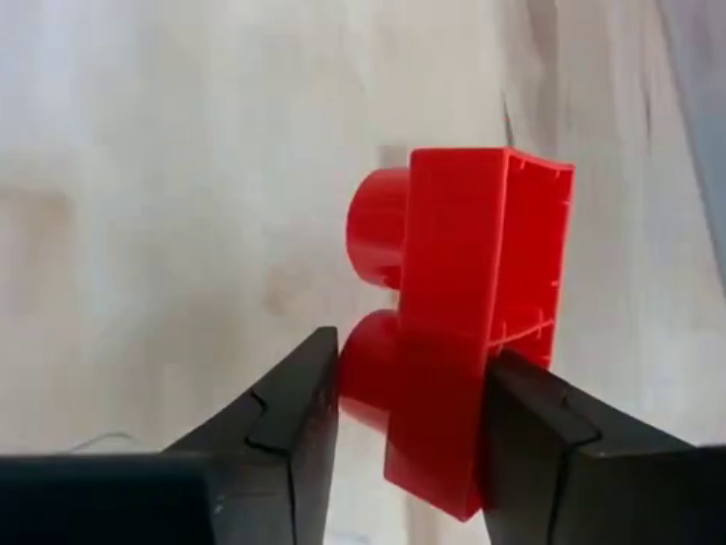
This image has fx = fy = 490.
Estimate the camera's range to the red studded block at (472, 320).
Somewhere near 8.2 cm.
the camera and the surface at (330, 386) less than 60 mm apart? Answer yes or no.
No.
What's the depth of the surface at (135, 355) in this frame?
Roughly 13.4 cm.
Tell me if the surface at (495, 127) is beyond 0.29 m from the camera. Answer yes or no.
No.
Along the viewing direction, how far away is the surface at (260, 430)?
6.3 cm or so.
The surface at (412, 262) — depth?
The surface at (412, 262) sits about 8.8 cm away.
